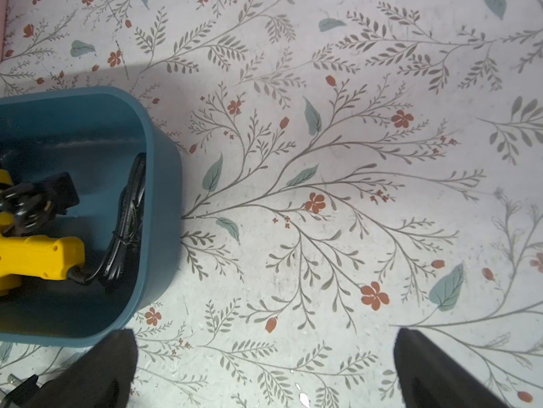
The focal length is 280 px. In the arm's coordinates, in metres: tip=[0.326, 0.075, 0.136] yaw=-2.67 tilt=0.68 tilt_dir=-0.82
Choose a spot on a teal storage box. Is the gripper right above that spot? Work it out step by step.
Teal storage box: pixel (82, 131)
Spot straight below the gripper: (302, 289)
Gap right in the picture: about -0.208 m
Gap up in the picture: about 0.130 m
Picture right, in the arm's axes = (cos(yaw), sin(yaw)) = (cos(-2.67), sin(-2.67)) = (-0.891, -0.454)
Picture up, in the arm's axes = (-sin(yaw), cos(yaw)) = (0.454, -0.891)
Move = gap right * picture right + gap up * picture up = -0.208 * (-0.891, -0.454) + 0.130 * (0.454, -0.891) = (0.244, -0.021) m
Goal = tip + move = (0.326, 0.075) + (0.244, -0.021) = (0.570, 0.054) m
Distance to move = sqrt(0.244^2 + (-0.021)^2) = 0.245 m
Lined up (within 0.02 m)? 0.245 >= 0.02, so no
